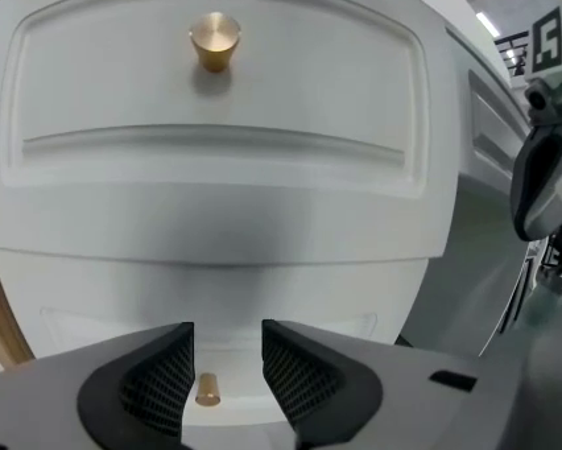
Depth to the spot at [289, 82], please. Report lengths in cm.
Roughly 9.2cm.
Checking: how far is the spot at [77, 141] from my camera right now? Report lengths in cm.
Looks like 6.4cm.
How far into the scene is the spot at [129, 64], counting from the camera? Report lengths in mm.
Depth: 64mm.
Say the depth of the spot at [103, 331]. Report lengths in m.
0.102m from the camera.
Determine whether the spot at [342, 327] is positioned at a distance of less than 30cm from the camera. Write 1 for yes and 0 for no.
1
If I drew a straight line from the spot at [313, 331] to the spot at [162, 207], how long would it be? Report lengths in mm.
The distance is about 94mm.
